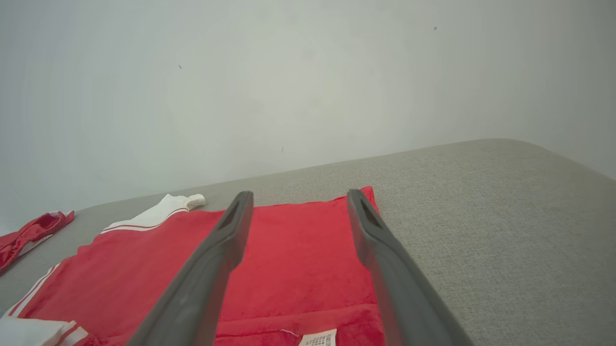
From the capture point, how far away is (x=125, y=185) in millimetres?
714

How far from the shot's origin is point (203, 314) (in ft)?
0.20

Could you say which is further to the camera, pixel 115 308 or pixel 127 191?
pixel 127 191

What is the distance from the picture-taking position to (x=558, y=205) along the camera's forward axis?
24.5cm

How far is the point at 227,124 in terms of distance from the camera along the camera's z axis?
24.10 inches

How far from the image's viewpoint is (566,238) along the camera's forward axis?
0.679 ft

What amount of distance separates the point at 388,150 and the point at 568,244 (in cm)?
44.7

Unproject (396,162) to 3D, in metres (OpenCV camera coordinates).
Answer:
(0.150, -0.052, 0.409)

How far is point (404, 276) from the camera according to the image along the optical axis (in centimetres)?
6.7

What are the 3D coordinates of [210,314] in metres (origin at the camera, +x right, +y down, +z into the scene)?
(-0.028, 0.035, 0.065)

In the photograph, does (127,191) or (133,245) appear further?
(127,191)

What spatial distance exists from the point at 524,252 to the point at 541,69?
22.00 inches

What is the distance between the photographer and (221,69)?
552 millimetres

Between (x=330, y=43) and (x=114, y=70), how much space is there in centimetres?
53.9

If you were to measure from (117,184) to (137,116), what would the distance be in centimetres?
25.3

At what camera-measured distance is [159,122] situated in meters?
0.62

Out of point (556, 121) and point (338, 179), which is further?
point (556, 121)
